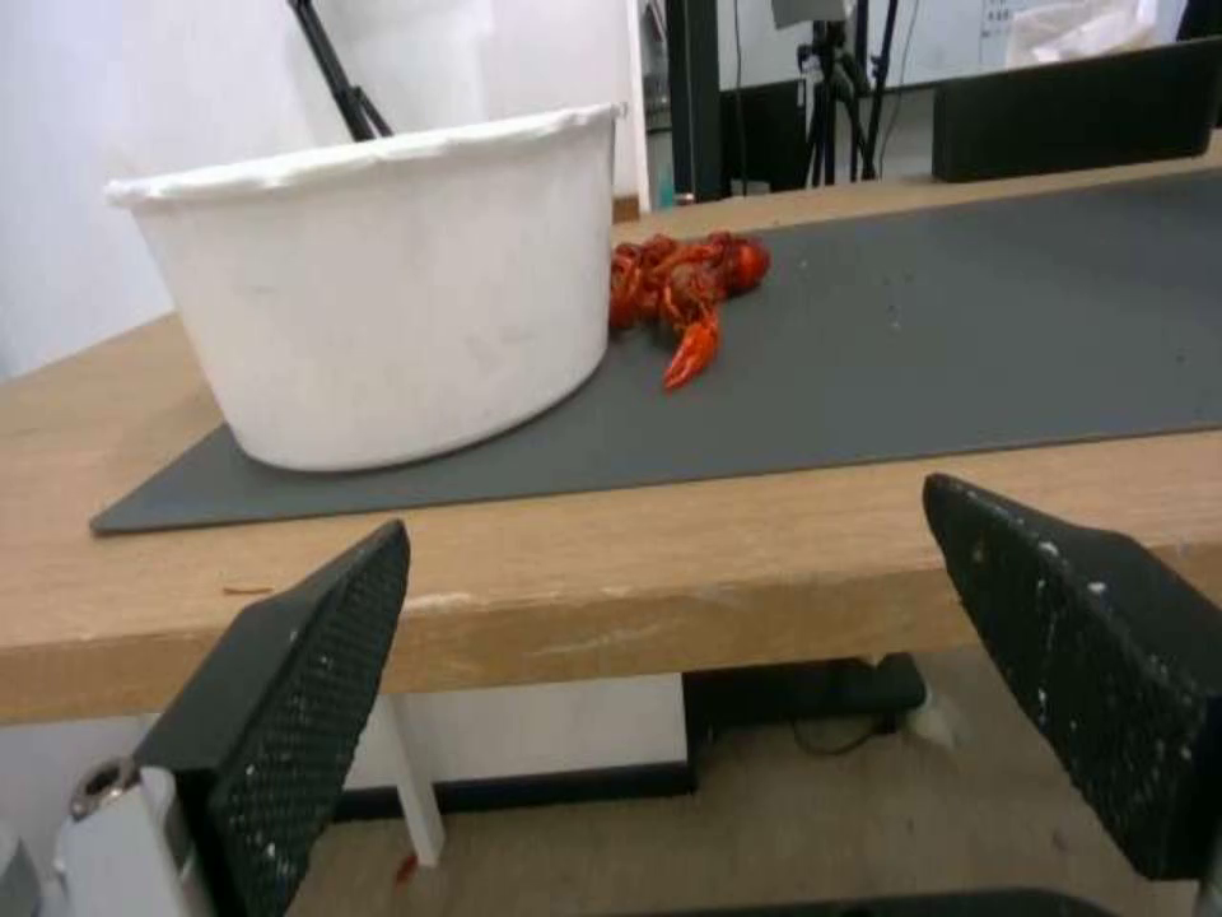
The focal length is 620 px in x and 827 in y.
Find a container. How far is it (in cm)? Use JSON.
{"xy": [392, 297], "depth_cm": 21.4}
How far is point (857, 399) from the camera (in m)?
0.243
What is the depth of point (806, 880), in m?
0.940
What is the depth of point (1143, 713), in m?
0.070
